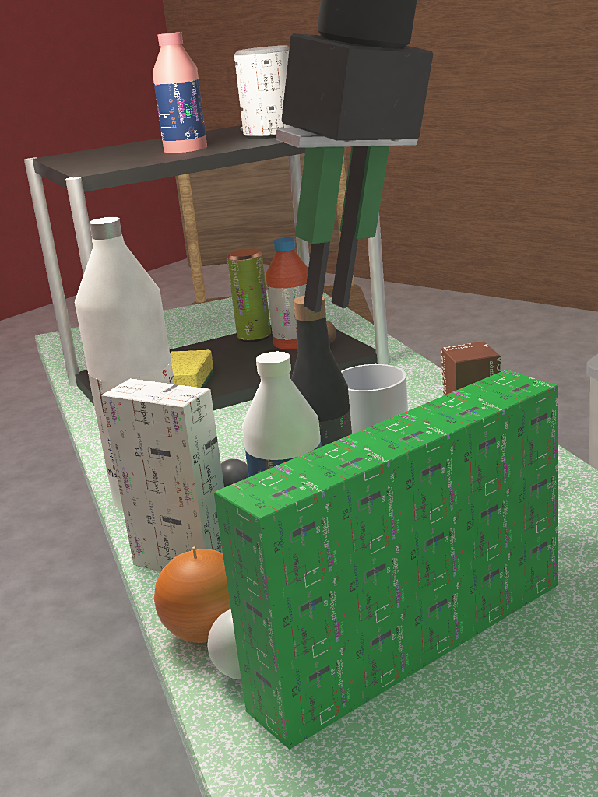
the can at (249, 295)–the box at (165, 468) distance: 2.0 ft
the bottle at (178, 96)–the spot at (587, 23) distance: 8.0 ft
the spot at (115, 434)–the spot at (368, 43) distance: 1.7 ft
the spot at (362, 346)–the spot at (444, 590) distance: 2.3 ft
